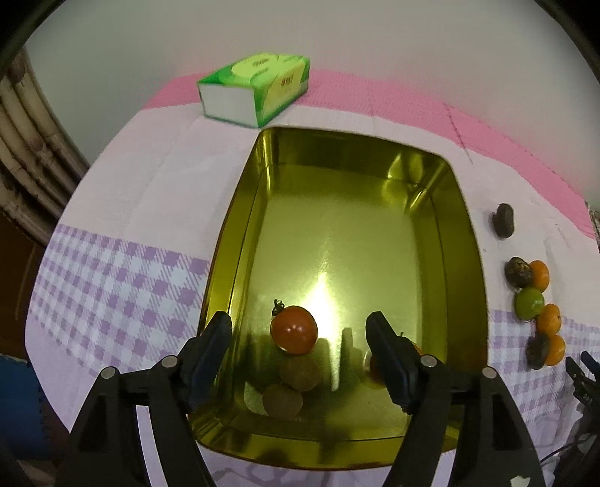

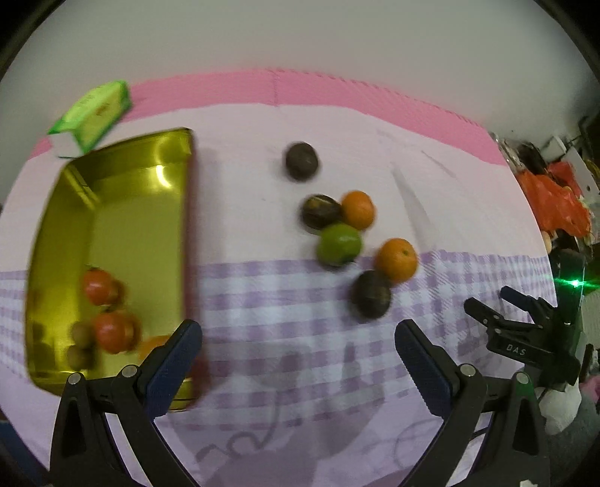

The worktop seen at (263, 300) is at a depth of 7.0in.
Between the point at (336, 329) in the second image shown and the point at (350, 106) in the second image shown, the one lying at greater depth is the point at (350, 106) in the second image shown.
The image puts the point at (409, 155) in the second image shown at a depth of 11.2in.
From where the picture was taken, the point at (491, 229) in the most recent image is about 10.8in away.
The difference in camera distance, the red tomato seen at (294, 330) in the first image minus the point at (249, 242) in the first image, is -1.9in.
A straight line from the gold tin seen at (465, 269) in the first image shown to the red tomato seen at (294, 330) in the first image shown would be 5.3in long.
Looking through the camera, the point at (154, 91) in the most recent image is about 10.9in away.
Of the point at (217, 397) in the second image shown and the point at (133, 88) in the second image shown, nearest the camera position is the point at (217, 397) in the second image shown.
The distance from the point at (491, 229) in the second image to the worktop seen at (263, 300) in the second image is 14.1in.
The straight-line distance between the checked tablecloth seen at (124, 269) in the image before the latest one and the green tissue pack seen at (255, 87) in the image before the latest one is 8.8in.
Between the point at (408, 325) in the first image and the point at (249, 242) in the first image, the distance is 5.4in.
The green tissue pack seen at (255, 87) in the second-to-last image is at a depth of 7.7in.
